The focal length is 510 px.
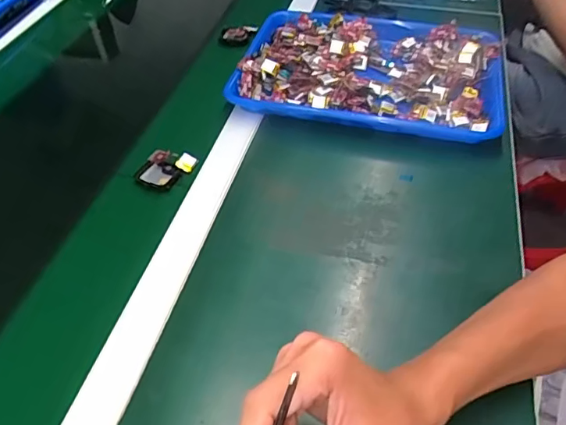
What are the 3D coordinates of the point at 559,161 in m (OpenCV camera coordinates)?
(0.561, -0.103, 1.022)

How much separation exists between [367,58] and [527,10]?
51.0 centimetres

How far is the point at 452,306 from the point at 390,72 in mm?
362

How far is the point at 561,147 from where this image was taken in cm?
92.8

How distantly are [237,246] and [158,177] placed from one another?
158 millimetres

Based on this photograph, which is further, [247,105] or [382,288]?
[247,105]

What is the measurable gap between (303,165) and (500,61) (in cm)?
31.0

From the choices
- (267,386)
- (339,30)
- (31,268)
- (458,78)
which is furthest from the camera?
(31,268)

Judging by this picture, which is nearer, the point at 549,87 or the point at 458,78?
the point at 458,78

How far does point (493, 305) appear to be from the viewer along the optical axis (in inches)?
15.17

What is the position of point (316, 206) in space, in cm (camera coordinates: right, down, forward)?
(3.4, -0.6, 51.8)

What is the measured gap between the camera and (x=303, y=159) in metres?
0.573

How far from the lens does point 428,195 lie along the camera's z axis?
0.527 m

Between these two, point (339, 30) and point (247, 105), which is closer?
point (247, 105)

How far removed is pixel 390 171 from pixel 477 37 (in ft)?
0.916

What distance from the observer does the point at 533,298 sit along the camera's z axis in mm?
374

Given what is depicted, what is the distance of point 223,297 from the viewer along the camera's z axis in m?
0.431

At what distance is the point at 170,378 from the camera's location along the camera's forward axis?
0.392m

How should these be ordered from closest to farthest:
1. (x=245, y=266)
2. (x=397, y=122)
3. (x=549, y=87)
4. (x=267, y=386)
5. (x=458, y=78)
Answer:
1. (x=267, y=386)
2. (x=245, y=266)
3. (x=397, y=122)
4. (x=458, y=78)
5. (x=549, y=87)

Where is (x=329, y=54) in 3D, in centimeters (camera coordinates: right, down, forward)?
(6.4, -21.6, 68.8)

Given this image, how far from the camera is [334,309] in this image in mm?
436

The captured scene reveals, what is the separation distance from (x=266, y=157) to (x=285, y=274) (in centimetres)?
15.8

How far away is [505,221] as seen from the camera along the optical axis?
19.61 inches
